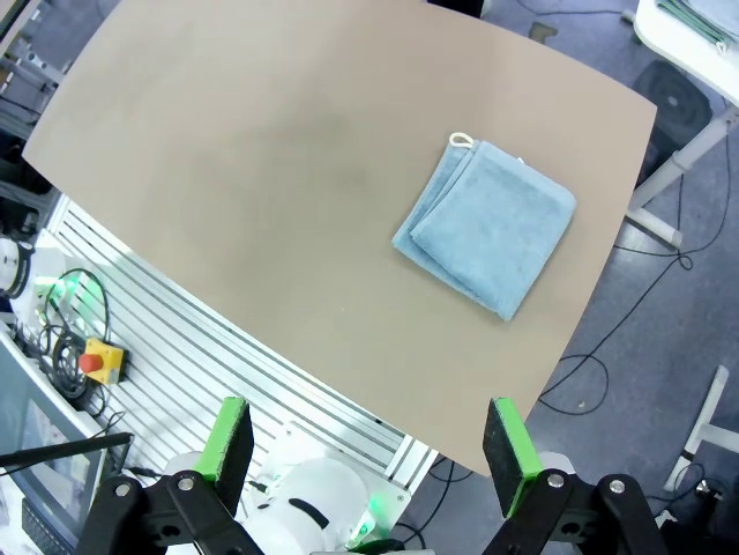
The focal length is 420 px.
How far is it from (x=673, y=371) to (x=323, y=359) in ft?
4.402

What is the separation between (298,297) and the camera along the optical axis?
55.2 centimetres

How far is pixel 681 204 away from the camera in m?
1.264

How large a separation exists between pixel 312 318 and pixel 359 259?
0.099 m

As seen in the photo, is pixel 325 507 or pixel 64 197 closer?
pixel 325 507

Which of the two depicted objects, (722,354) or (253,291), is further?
(722,354)

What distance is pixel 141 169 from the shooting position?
0.636 metres

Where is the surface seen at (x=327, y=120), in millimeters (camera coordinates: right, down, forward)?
(-65, -245, 581)

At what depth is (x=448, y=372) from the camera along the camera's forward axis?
50.5 cm

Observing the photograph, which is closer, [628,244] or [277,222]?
[277,222]

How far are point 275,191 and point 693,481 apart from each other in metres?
1.698

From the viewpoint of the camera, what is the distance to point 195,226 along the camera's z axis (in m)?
0.597

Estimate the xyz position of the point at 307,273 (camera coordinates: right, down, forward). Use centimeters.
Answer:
(-8.5, -1.8, 55.4)

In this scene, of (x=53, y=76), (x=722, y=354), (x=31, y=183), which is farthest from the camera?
(x=31, y=183)

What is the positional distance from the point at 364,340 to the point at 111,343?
0.590 metres

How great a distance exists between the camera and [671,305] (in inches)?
48.55

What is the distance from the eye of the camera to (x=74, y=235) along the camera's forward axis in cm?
82.6

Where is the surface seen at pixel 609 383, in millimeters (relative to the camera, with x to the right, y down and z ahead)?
(815, 329, 1248)

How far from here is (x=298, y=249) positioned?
561mm

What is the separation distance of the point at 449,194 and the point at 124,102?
2.176 ft

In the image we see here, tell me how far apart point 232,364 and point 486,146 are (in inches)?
21.37

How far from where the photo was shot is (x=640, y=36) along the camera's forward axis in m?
0.526

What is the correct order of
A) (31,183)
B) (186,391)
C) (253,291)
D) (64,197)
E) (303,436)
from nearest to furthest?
(253,291), (303,436), (186,391), (64,197), (31,183)
